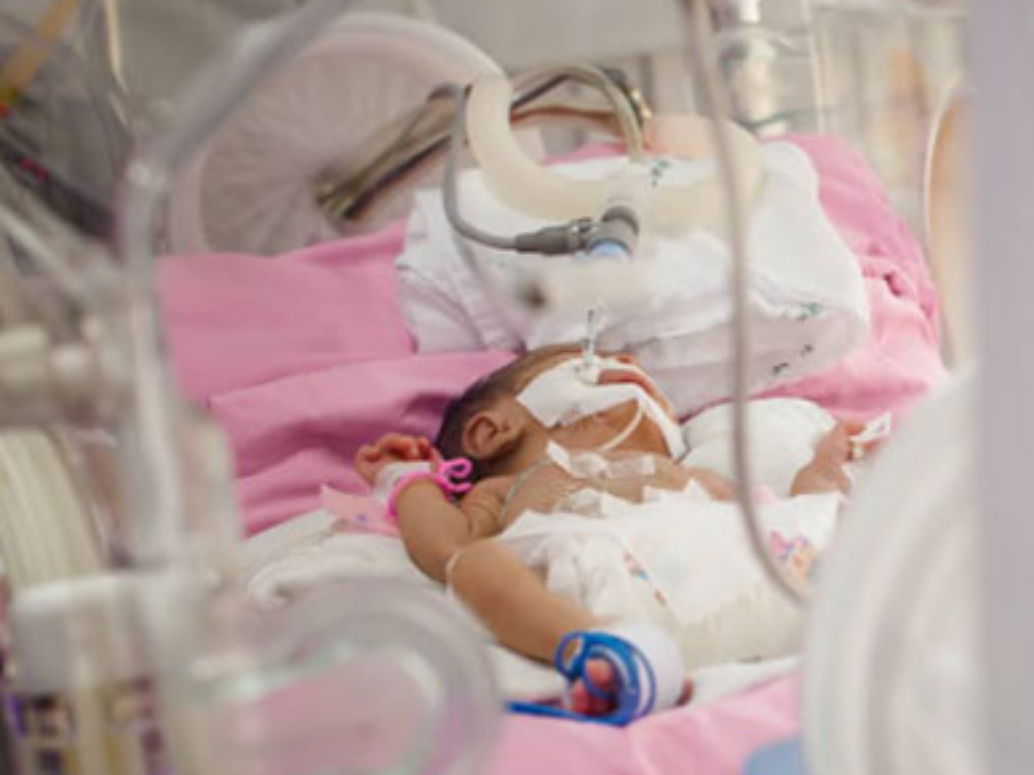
**Where along the depth axis is the medical tape on face, counting from the camera?**
about 2.15 m

**Give the depth of pixel <337, 159> relative to the camera.**
about 2.11 m

**Tell me how far into the scene pixel <346, 434> sits, measured from the camera.**
about 2.43 m

**Could you figure out which of pixel <923, 637> and pixel <792, 102> is farther away?**
pixel <792, 102>

